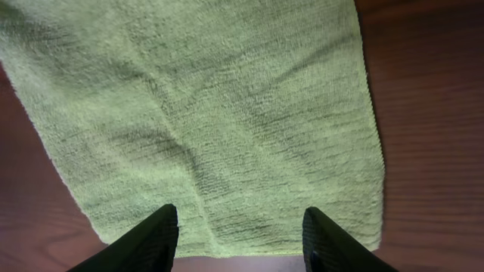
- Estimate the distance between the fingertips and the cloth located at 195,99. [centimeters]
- It's 12.1 cm.
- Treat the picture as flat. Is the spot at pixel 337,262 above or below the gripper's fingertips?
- In the picture, the spot at pixel 337,262 is below the gripper's fingertips.
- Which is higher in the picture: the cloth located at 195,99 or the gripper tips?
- The cloth located at 195,99 is higher in the picture.
